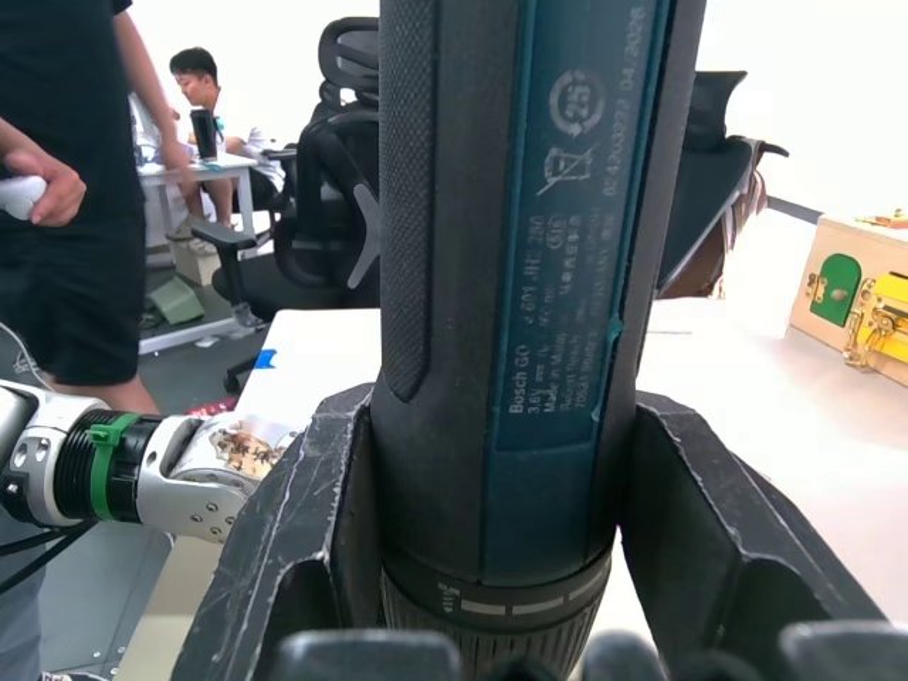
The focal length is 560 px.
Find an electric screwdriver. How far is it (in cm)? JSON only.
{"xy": [534, 114], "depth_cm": 5.5}
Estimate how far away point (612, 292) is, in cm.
6.2
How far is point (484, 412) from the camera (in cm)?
6.5
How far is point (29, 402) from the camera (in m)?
0.32
